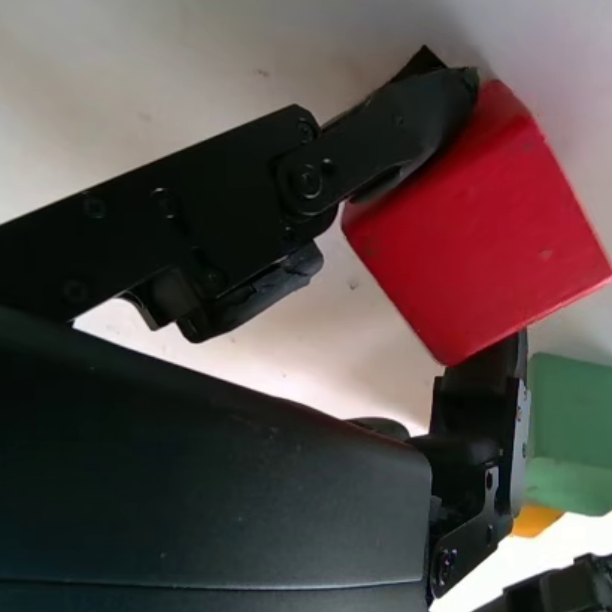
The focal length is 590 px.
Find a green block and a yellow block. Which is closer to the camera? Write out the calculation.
Green block: pixel (587, 456), depth ≈ 21.8 cm
Yellow block: pixel (535, 520), depth ≈ 26.2 cm
Compare the depths: 21.8 < 26.2
Answer: green block
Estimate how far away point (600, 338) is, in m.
0.232
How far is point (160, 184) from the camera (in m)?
0.079
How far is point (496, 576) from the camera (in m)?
0.436
